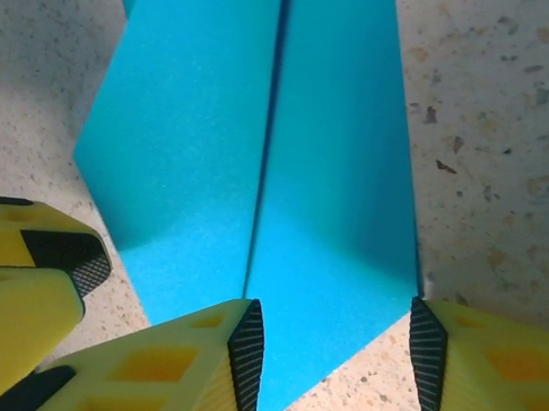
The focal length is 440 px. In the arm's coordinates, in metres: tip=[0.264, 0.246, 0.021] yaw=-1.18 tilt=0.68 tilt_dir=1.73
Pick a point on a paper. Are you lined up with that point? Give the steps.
Paper: pixel (262, 107)
Where the gripper would land if lowered straight down: (374, 289)
Offset right in the picture ~ -0.032 m
Offset up in the picture ~ 0.039 m
Picture right, in the arm's axes = (cos(yaw), sin(yaw)) = (cos(-1.18), sin(-1.18)) = (0.381, -0.925)
Picture up, in the arm's axes = (-sin(yaw), cos(yaw)) = (0.925, 0.381)
Move = offset right * picture right + offset up * picture up = -0.032 * (0.381, -0.925) + 0.039 * (0.925, 0.381) = (0.024, 0.044) m
Target = tip + move = (0.264, 0.246) + (0.024, 0.044) = (0.288, 0.290) m
Length of the move = sqrt(0.024**2 + 0.044**2) = 0.050 m
Lined up (within 0.02 m)? 0.050 >= 0.02, so no
